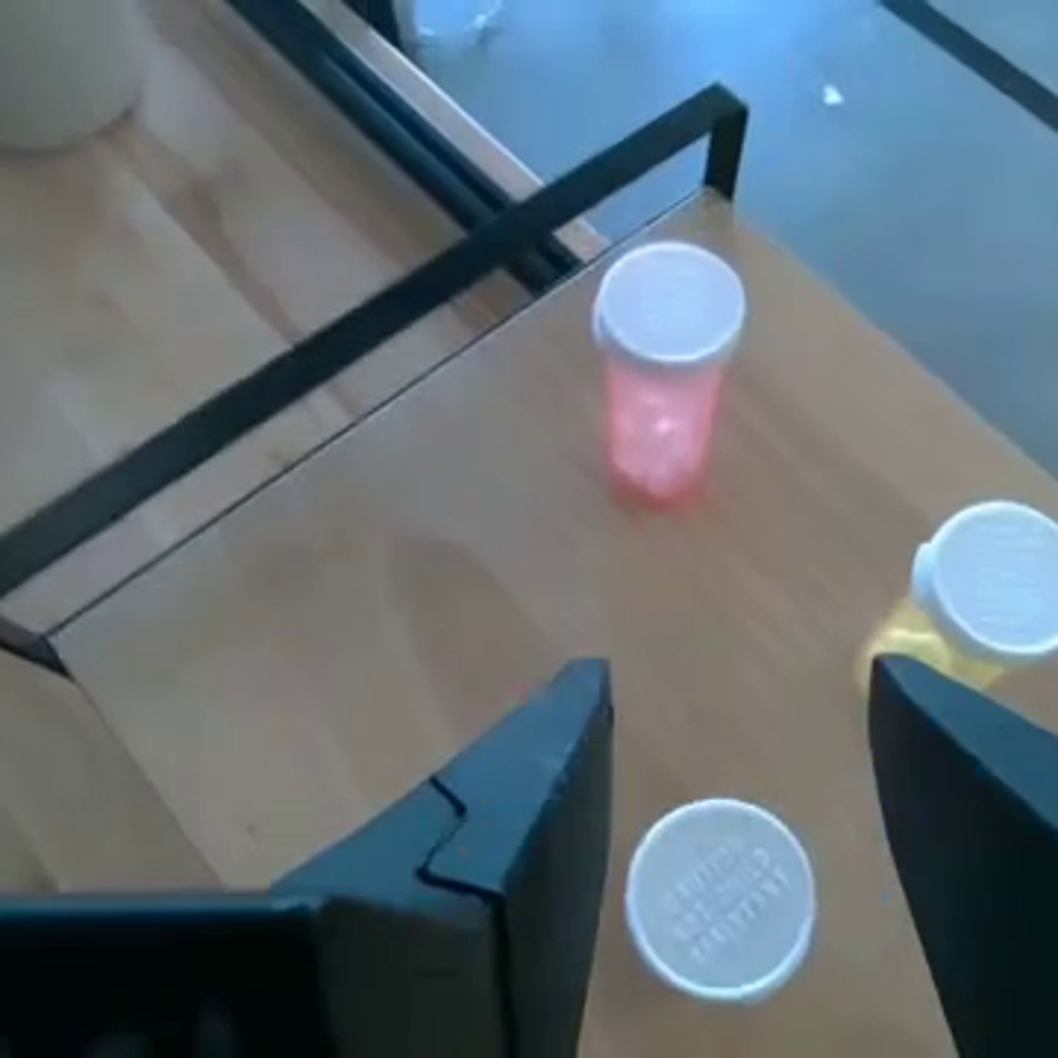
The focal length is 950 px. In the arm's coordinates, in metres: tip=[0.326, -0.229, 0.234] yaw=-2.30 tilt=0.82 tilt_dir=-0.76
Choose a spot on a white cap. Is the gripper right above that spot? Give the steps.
White cap: at (721, 886)
Going straight down, the gripper lands at: (701, 831)
Offset right in the picture ≈ -0.002 m
Offset up in the picture ≈ -0.018 m
Picture right, in the arm's axes = (cos(yaw), sin(yaw)) = (cos(-2.30), sin(-2.30)) = (-0.666, -0.746)
Picture up, in the arm's axes = (-sin(yaw), cos(yaw)) = (0.746, -0.666)
Move = offset right * picture right + offset up * picture up = -0.002 * (-0.666, -0.746) + (-0.018) * (0.746, -0.666) = (-0.012, 0.013) m
Goal = tip + move = (0.326, -0.229) + (-0.012, 0.013) = (0.314, -0.216) m
Length of the move = sqrt((-0.012)^2 + 0.013^2) = 0.018 m
Lined up (within 0.02 m)? 0.018 < 0.02, so yes
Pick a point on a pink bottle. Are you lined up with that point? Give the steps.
Pink bottle: at (668, 304)
Going straight down, the gripper lands at: (701, 831)
Offset right in the picture ≈ -0.009 m
Offset up in the picture ≈ 0.081 m
Picture right, in the arm's axes = (cos(yaw), sin(yaw)) = (cos(-2.30), sin(-2.30)) = (-0.666, -0.746)
Picture up, in the arm's axes = (-sin(yaw), cos(yaw)) = (0.746, -0.666)
Move = offset right * picture right + offset up * picture up = -0.009 * (-0.666, -0.746) + 0.081 * (0.746, -0.666) = (0.066, -0.047) m
Goal = tip + move = (0.326, -0.229) + (0.066, -0.047) = (0.392, -0.276) m
Length of the move = sqrt(0.066^2 + (-0.047)^2) = 0.081 m
Lined up (within 0.02 m)? 0.081 >= 0.02, so no
